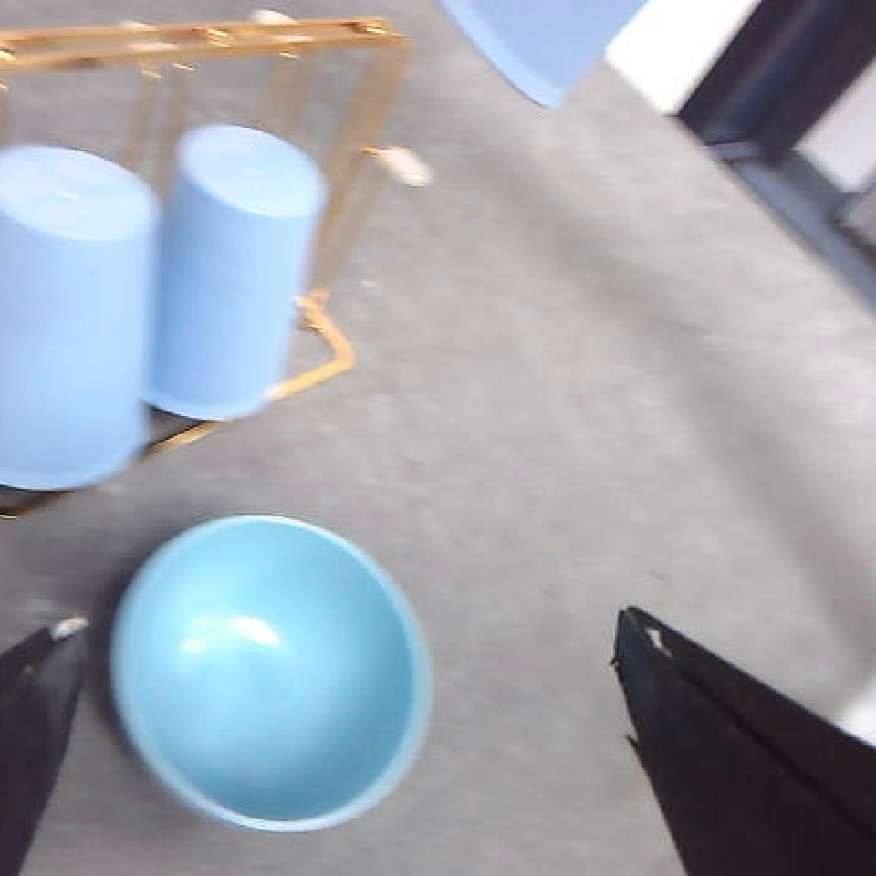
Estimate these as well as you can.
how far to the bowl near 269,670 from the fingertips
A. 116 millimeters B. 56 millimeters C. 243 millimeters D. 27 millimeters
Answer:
C
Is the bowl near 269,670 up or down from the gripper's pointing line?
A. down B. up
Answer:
A
